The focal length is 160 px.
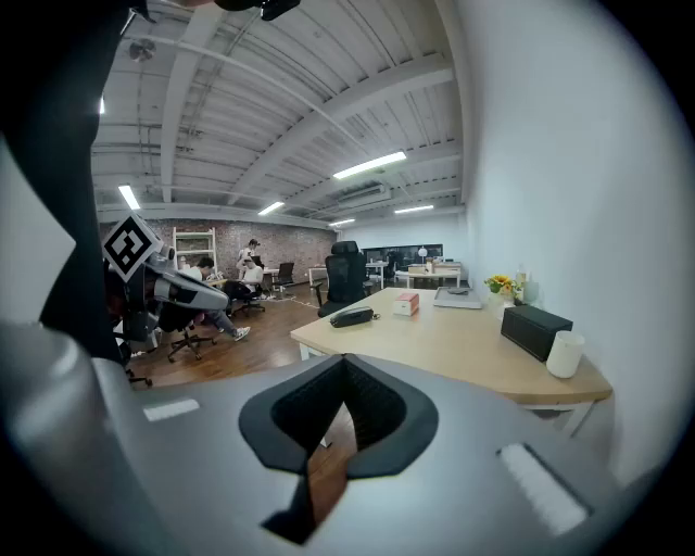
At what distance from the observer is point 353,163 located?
9.953 feet

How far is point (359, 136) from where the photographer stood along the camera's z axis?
2.155m

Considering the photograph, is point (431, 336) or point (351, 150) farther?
point (351, 150)

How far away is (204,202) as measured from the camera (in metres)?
3.524

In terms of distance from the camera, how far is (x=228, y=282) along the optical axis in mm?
2589

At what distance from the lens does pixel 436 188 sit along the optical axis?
3.791m

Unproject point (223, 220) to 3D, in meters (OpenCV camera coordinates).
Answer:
(-3.621, -1.571, 3.957)

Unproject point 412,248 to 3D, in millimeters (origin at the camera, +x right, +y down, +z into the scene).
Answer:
(2255, -952, 5519)

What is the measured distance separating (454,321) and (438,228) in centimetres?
539.8

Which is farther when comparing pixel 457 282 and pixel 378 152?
pixel 457 282

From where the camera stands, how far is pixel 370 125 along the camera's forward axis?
191.0 cm

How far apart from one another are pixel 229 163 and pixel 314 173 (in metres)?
1.783

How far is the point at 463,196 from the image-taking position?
3.627 metres

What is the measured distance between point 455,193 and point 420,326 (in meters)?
5.749

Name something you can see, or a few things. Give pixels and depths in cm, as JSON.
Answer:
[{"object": "telephone", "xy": [353, 318], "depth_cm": 65.3}]

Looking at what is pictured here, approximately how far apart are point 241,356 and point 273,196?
4302 mm

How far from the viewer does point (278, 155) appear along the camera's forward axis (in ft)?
6.856

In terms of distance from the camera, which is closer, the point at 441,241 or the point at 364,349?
the point at 364,349
